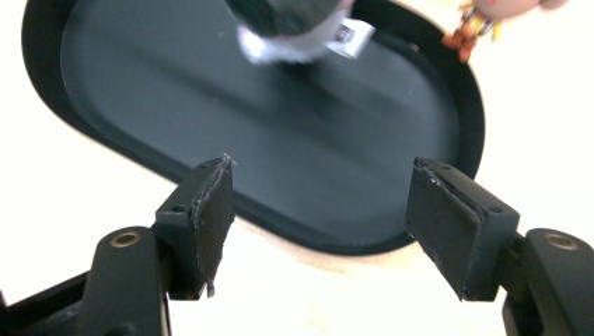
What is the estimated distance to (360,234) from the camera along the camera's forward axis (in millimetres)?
195

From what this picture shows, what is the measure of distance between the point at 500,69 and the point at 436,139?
0.067 meters

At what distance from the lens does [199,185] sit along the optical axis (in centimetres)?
8.2

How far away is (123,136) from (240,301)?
137 mm

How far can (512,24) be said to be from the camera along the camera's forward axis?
208 millimetres

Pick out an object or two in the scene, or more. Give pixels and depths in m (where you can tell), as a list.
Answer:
- orange-legged toy (472,28)
- white tag (350,38): 0.208 m
- tray (210,91): 0.210 m

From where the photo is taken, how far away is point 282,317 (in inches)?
7.60

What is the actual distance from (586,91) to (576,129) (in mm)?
27

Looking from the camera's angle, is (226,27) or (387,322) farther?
(226,27)

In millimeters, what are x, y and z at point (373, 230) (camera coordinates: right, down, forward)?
(49, 40, 195)

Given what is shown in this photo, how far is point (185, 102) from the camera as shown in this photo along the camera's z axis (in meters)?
0.210

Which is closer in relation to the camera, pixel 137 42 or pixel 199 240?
pixel 199 240

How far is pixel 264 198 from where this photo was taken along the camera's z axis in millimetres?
200

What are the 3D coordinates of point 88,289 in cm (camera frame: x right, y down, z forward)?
(-3.7, 2.1, 5.3)

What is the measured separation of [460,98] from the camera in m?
0.192

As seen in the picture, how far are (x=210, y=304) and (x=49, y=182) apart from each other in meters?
0.142

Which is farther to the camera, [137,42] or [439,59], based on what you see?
[137,42]

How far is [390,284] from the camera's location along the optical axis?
0.192 meters
